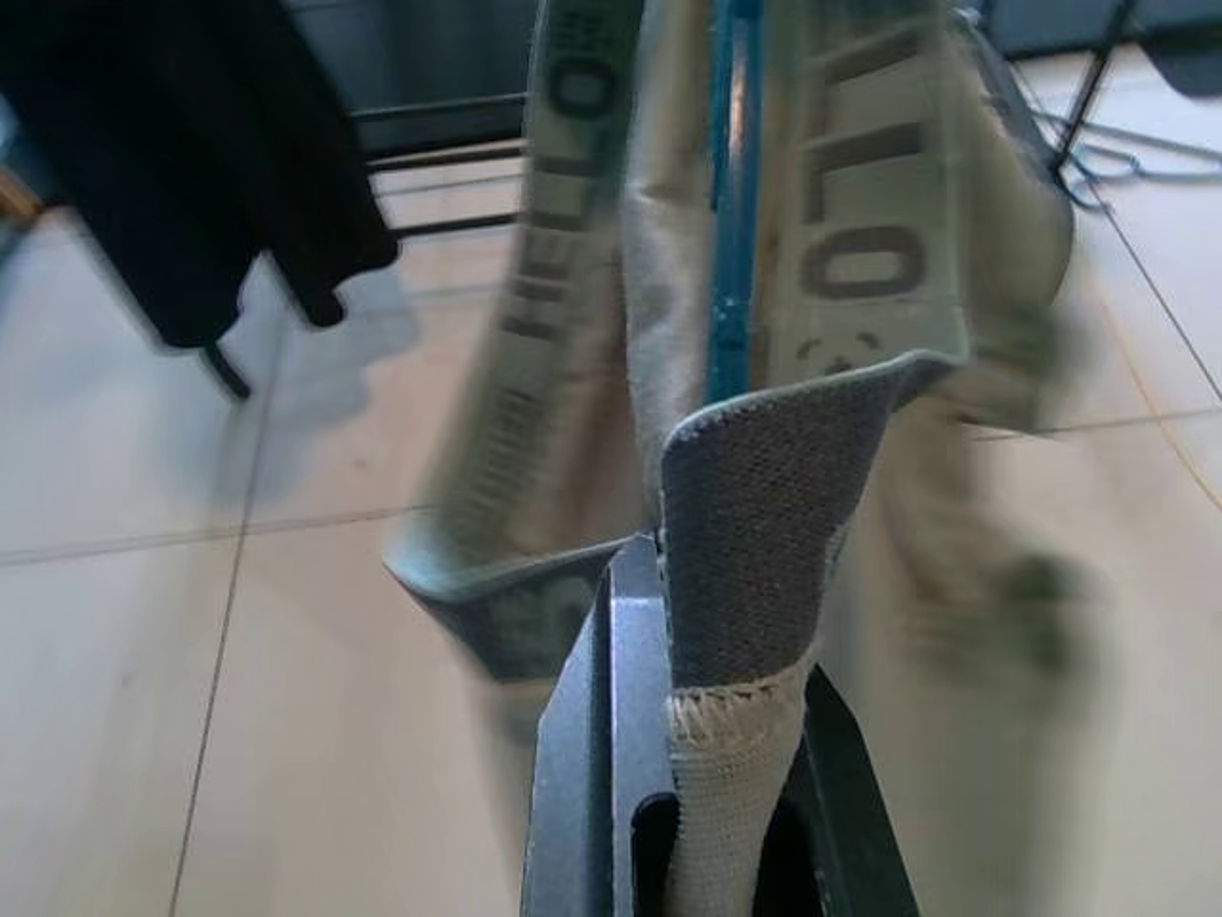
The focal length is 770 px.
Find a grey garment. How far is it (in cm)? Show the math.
Position in the image: (766, 472)
Endpoints: (672, 675), (819, 380)
Size in the image = √((819 - 672)² + (675 - 380)²) = 330 px
Real size ≈ 2.7 cm
Depth = focal length × real size / size in the image = 770 × 2.7 / 330 = 6.3 cm
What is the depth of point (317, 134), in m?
0.775
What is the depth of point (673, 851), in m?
0.061
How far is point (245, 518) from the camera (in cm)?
89.9
